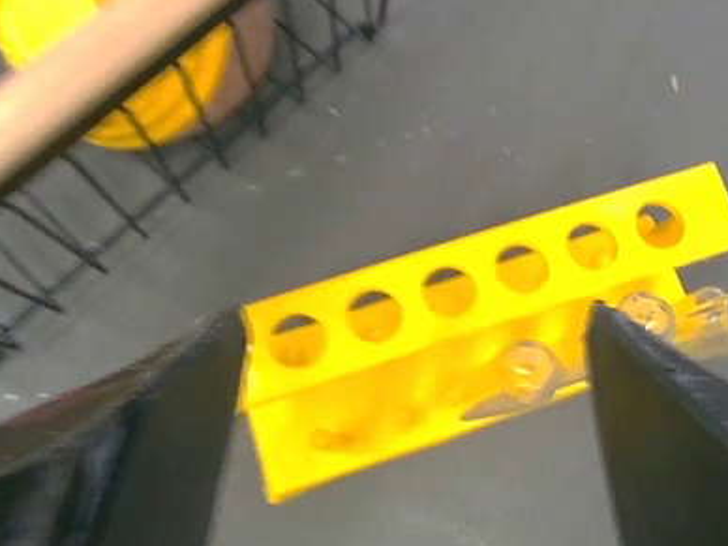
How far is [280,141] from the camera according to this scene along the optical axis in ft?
1.349

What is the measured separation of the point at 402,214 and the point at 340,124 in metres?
0.063

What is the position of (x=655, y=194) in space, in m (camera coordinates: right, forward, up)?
(0.126, 0.307, 0.034)

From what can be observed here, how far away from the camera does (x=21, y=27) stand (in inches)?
13.03

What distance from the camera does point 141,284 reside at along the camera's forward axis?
0.394 metres

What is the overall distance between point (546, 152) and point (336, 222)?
12.5 centimetres

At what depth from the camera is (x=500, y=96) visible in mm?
416

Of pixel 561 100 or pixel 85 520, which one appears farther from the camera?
pixel 561 100

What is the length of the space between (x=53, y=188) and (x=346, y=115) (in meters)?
0.160

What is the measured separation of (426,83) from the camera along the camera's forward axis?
419 millimetres

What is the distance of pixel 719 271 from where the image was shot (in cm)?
39.3

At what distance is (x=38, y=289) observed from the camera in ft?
1.289

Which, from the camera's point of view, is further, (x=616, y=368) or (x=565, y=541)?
(x=565, y=541)

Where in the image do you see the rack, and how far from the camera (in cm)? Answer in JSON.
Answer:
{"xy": [473, 288], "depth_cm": 30.1}

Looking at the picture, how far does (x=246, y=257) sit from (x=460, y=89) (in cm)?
15.4

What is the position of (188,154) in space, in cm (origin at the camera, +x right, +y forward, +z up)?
(-9.4, 40.6, 6.5)

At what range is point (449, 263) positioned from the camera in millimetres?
303

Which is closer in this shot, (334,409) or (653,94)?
(334,409)
